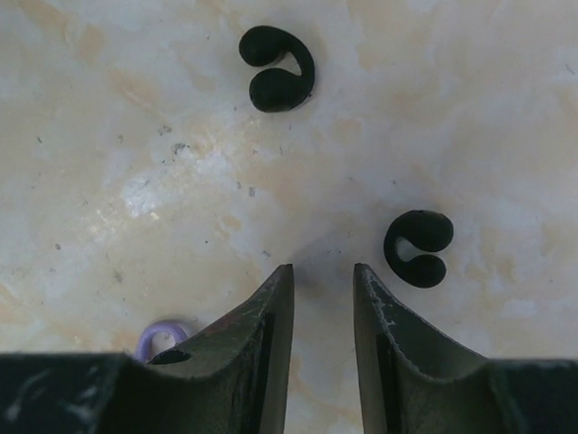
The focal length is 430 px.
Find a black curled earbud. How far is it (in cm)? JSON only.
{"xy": [281, 90], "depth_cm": 13.2}
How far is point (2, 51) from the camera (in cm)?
13.4
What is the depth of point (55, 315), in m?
0.150
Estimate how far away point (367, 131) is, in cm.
14.6
